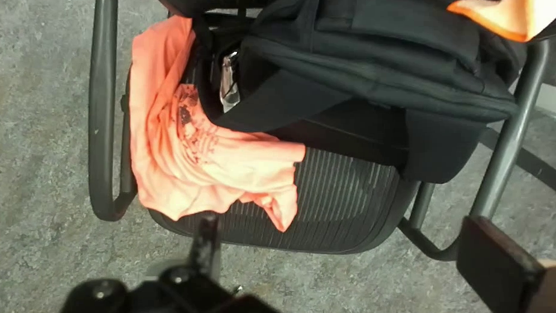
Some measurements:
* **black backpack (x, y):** (376, 62)
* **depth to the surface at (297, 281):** 1.473m.
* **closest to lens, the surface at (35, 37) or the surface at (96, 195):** The surface at (96, 195).
